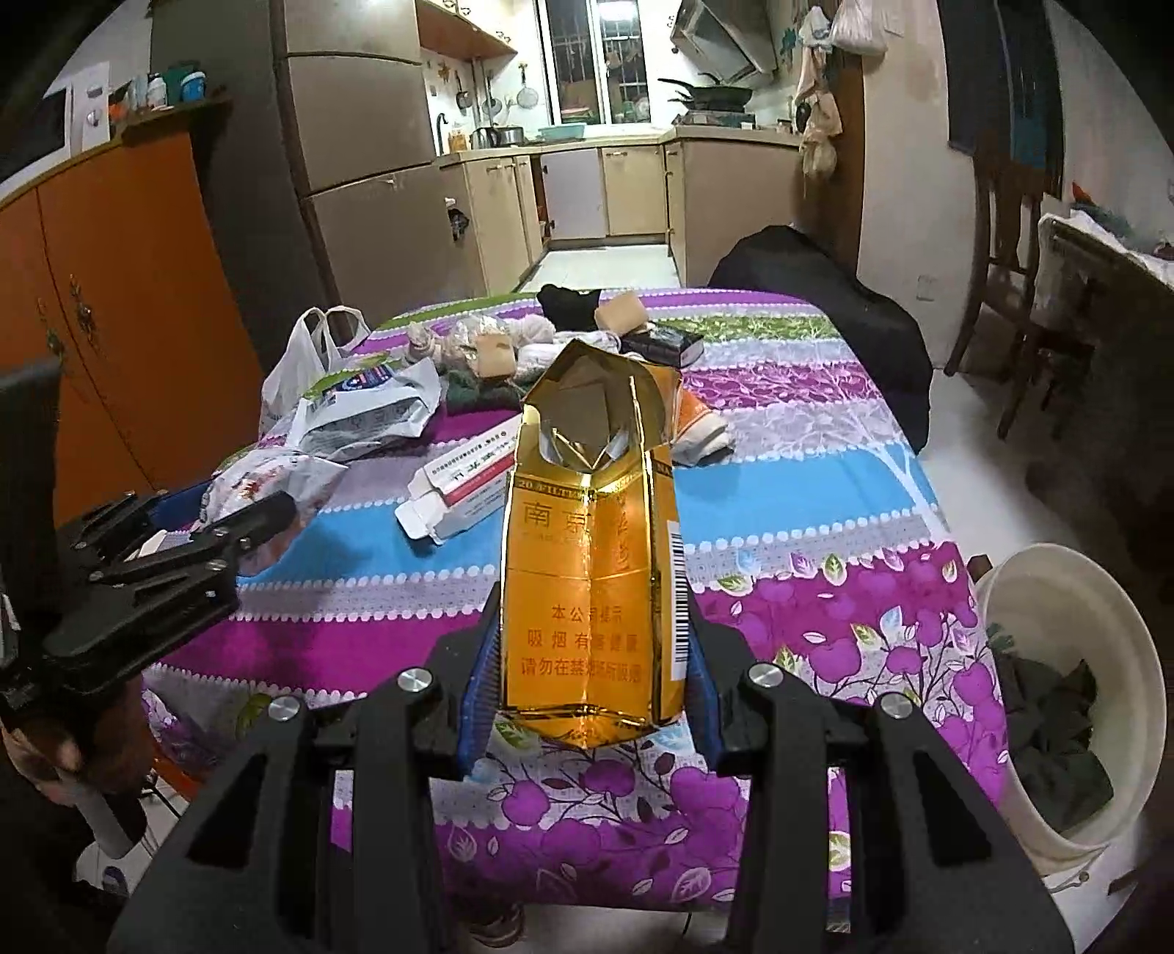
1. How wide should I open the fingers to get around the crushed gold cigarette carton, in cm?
4.4
